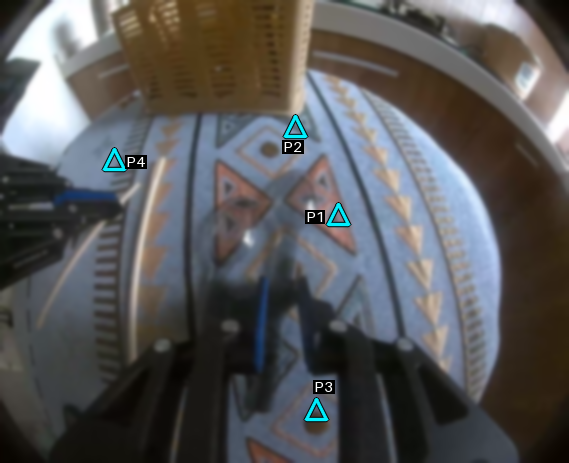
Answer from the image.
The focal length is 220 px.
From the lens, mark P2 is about 0.186 m away.
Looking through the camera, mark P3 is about 0.099 m away.
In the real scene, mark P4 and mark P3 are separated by 0.277 m, point to point.
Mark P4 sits 0.169 m from the camera.
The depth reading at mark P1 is 0.151 m.
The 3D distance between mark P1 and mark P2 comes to 0.095 m.
